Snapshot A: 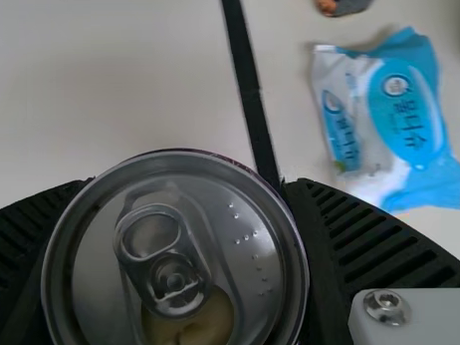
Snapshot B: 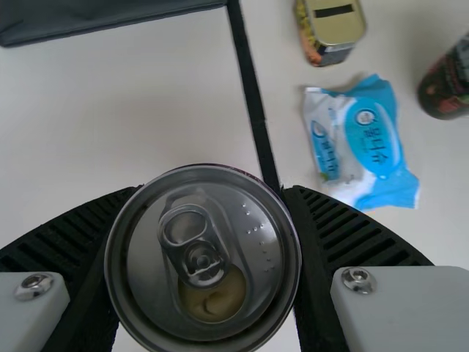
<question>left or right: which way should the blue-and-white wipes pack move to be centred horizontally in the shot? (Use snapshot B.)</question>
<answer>left</answer>
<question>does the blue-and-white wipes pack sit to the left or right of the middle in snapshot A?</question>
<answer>right</answer>
